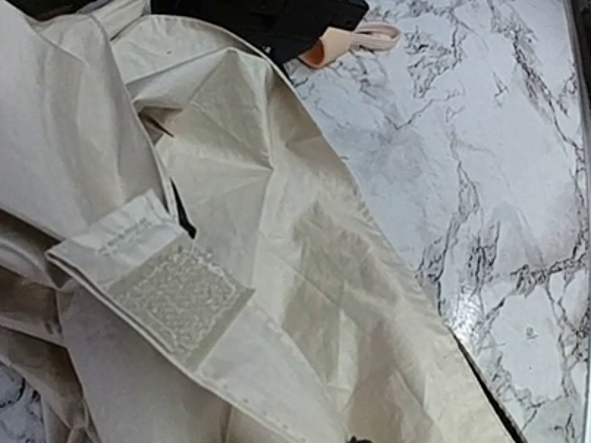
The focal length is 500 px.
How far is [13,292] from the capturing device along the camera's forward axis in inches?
6.16

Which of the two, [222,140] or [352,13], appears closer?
[222,140]

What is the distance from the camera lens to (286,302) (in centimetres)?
15.7

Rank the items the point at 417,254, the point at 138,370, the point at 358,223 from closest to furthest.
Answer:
the point at 138,370, the point at 358,223, the point at 417,254

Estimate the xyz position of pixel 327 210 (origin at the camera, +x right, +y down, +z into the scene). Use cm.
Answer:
(1.1, -0.4, 16.9)

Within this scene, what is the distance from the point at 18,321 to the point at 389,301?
0.399ft

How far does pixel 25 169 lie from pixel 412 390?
4.41 inches

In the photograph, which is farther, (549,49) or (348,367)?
(549,49)

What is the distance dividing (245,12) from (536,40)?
280mm

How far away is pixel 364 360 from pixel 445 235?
4.66 inches

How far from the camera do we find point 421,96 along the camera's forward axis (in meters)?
0.29

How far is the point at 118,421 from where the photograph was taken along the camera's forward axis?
0.12 m

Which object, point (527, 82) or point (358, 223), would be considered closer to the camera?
point (358, 223)

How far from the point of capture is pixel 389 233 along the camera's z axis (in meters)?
0.23

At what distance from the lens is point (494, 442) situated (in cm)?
12.0

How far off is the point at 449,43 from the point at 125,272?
0.982ft

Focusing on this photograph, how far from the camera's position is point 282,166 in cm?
17.4

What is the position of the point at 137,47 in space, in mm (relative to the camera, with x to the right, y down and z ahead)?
(-52, -56, 149)

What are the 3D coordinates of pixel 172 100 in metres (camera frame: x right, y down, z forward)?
(-0.041, -0.039, 0.155)

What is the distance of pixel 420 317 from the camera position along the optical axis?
5.44 inches

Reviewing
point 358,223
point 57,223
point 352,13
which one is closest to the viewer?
point 57,223

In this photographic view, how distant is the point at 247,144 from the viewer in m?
0.17

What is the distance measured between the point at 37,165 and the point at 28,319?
71 millimetres
